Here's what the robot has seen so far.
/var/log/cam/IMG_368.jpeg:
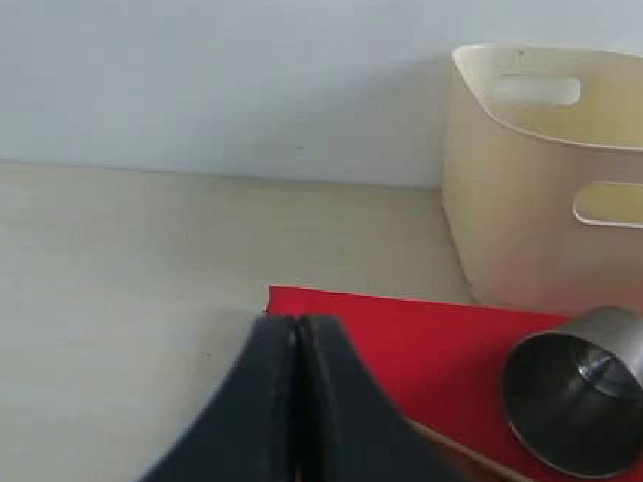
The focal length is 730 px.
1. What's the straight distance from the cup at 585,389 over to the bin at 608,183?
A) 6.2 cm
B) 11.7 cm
B)
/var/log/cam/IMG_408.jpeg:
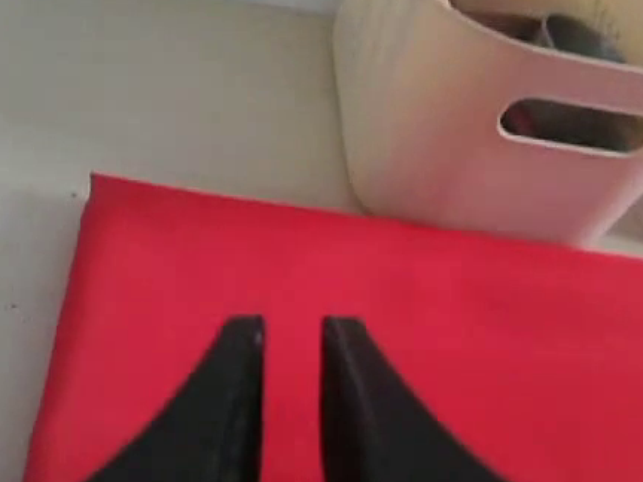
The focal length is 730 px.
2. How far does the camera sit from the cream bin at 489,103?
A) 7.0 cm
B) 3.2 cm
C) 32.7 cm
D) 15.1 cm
C)
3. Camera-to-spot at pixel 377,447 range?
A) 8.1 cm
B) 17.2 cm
A)
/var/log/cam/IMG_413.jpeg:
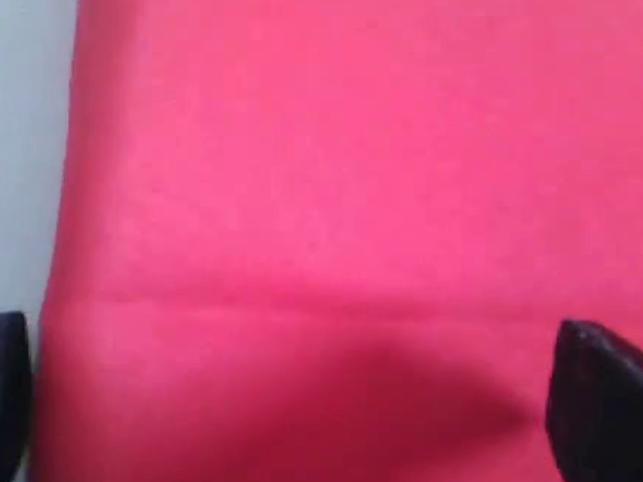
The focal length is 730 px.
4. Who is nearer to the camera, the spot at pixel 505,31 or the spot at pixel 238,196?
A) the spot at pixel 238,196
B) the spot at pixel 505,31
A)
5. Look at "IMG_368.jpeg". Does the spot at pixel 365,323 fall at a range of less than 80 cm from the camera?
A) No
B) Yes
B)
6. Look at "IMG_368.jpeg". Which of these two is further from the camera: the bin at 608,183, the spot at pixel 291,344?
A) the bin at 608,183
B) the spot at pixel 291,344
A)
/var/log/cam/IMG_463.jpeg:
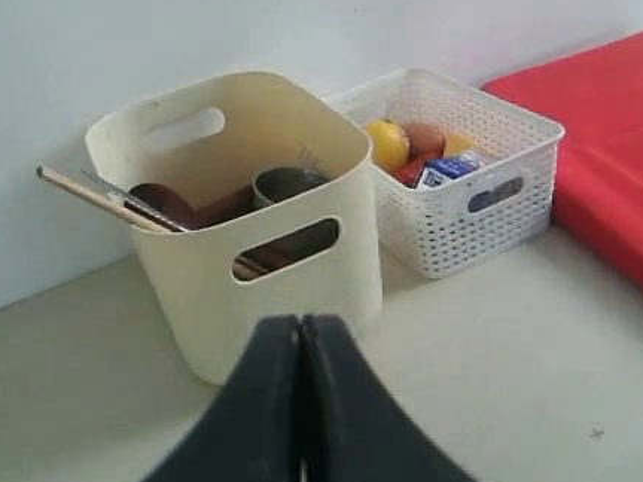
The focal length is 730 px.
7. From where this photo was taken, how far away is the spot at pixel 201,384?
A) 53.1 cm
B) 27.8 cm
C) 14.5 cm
A)
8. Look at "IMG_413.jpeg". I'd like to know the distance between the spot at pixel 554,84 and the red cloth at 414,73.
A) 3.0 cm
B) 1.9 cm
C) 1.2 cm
A)
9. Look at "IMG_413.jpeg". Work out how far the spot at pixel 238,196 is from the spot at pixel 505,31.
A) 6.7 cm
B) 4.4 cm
A)
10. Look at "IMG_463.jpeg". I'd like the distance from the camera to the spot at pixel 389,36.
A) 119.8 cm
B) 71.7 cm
B)
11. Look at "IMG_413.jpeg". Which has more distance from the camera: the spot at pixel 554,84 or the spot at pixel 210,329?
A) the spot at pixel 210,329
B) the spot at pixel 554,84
B)
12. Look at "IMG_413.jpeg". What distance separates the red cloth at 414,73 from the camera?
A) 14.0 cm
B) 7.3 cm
A)
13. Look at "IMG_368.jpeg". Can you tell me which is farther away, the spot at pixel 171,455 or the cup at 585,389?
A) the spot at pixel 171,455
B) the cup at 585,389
B)
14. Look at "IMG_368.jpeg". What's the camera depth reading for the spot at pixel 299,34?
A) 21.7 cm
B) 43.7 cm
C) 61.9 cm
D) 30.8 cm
C)
